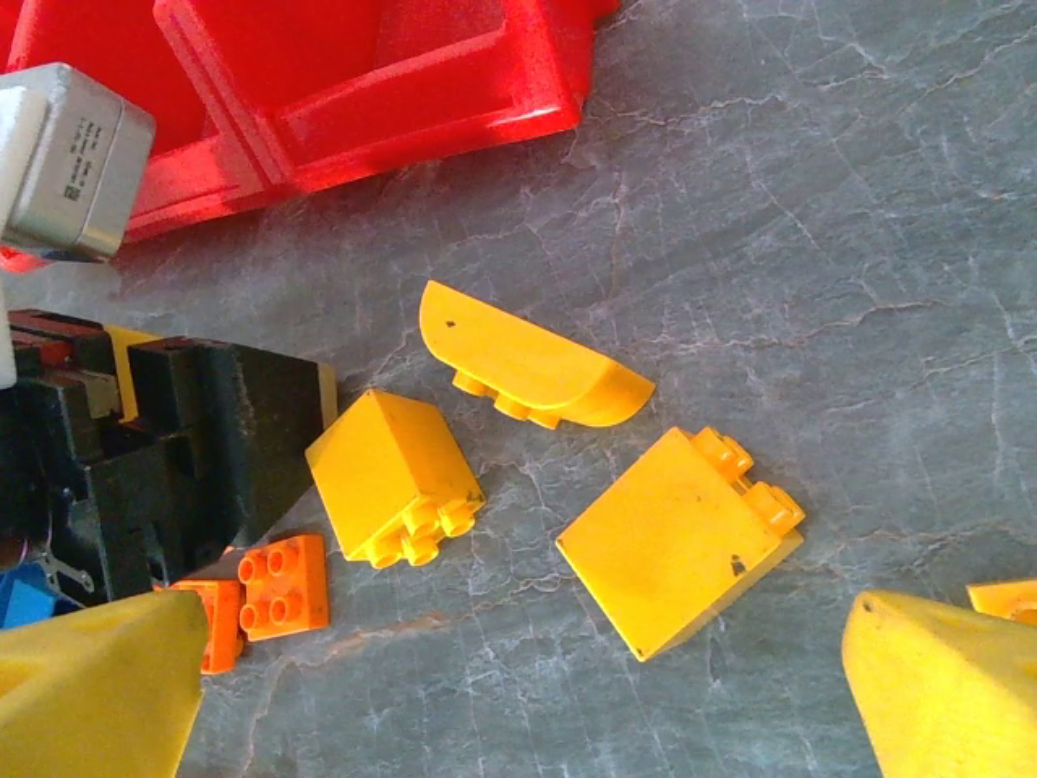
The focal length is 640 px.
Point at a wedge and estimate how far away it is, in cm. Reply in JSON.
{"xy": [396, 475], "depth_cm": 17.3}
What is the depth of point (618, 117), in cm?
19.6
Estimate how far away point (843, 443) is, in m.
0.15
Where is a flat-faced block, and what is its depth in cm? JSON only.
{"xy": [681, 535], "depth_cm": 13.0}
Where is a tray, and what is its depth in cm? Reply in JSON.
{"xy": [358, 81], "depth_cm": 19.2}
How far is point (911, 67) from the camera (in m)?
0.15
